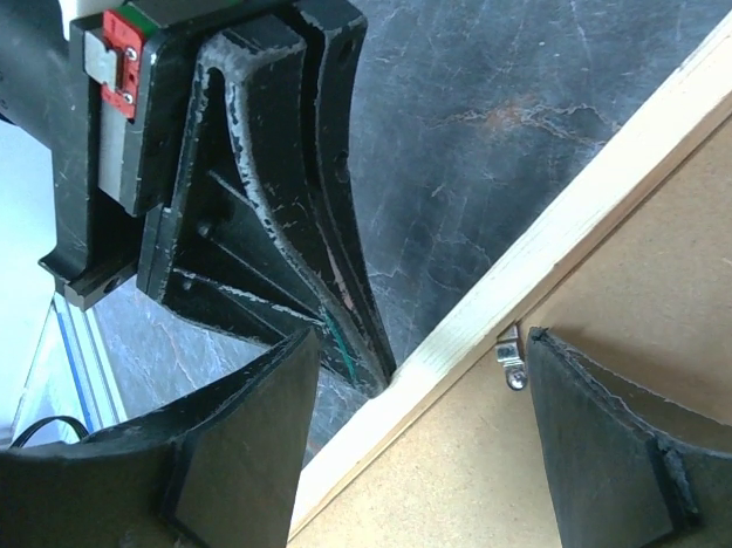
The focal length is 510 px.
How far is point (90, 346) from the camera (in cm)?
43.9
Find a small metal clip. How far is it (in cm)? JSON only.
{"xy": [507, 348], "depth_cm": 15.7}
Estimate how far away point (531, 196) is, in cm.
17.0
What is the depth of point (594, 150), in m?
0.156
